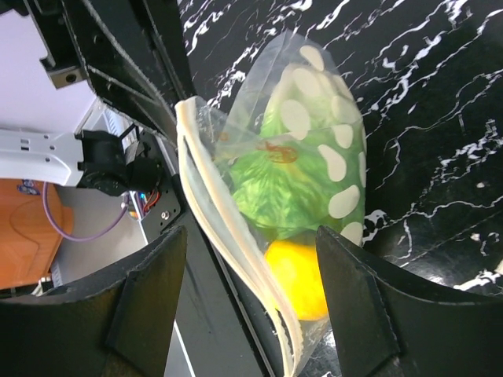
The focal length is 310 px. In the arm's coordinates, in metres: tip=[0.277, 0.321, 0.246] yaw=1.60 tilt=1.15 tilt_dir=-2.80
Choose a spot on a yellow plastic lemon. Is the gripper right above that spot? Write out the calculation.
Yellow plastic lemon: pixel (297, 275)
Spot straight below the gripper: (373, 239)
Gap right in the image ≈ -0.032 m
Gap up in the image ≈ -0.030 m
Image right, in the arm's axes = (cos(yaw), sin(yaw)) = (cos(1.60), sin(1.60)) = (-0.029, 1.000)
Image up, in the arm's axes = (-sin(yaw), cos(yaw)) = (-1.000, -0.029)
Move = gap right · image right + gap up · image up = -0.032 · (-0.029, 1.000) + (-0.030) · (-1.000, -0.029) = (0.031, -0.031) m
Goal = tip + move = (0.277, 0.321) + (0.031, -0.031) = (0.308, 0.290) m
Distance to move = √(0.031² + (-0.031)²) = 0.044 m
Lined up (within 0.02 m)? 0.044 ≥ 0.02, so no
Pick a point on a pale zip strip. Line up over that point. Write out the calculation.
Pale zip strip: pixel (200, 213)
Spot straight below the gripper: (373, 239)
Gap right in the image ≈ -0.025 m
Gap up in the image ≈ 0.010 m
Image right, in the arm's axes = (cos(yaw), sin(yaw)) = (cos(1.60), sin(1.60)) = (-0.029, 1.000)
Image up, in the arm's axes = (-sin(yaw), cos(yaw)) = (-1.000, -0.029)
Move = gap right · image right + gap up · image up = -0.025 · (-0.029, 1.000) + 0.010 · (-1.000, -0.029) = (-0.009, -0.025) m
Goal = tip + move = (0.277, 0.321) + (-0.009, -0.025) = (0.268, 0.296) m
Distance to move = √((-0.009)² + (-0.025)²) = 0.027 m
Lined up before the move (within 0.02 m)? 0.027 ≥ 0.02, so no
